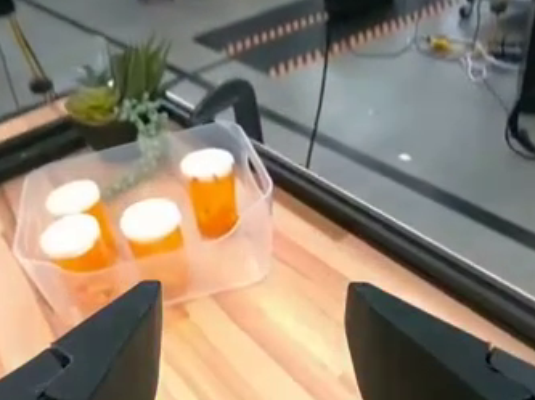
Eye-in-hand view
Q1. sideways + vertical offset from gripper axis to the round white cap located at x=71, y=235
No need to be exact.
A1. The gripper should go 12 cm to the left and 10 cm down.

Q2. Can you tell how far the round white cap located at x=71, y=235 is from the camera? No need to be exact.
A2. About 40 cm from the camera.

